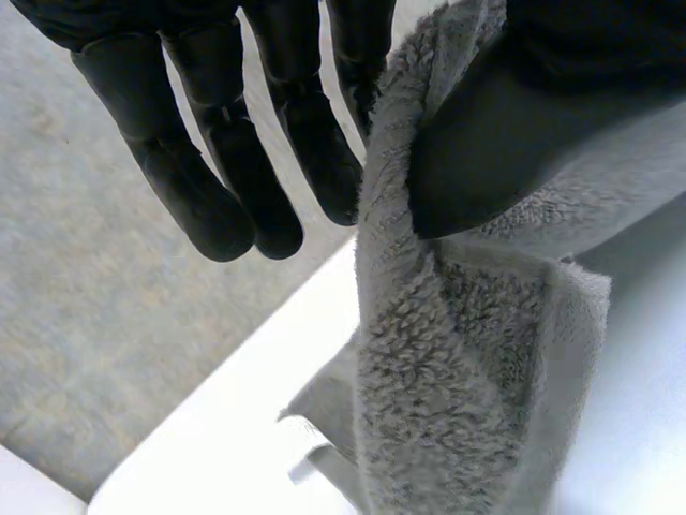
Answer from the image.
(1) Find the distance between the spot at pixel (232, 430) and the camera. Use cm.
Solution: Approximately 47.6 cm
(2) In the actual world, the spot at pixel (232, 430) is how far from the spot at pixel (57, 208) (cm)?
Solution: Approximately 37.3 cm
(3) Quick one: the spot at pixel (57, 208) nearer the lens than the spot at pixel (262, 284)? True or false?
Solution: True
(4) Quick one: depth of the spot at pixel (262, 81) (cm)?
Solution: Approximately 65.2 cm
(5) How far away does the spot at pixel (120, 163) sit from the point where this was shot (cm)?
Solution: Approximately 58.0 cm
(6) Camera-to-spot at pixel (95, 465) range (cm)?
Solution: Approximately 59.1 cm
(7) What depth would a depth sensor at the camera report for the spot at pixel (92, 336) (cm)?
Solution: Approximately 58.0 cm
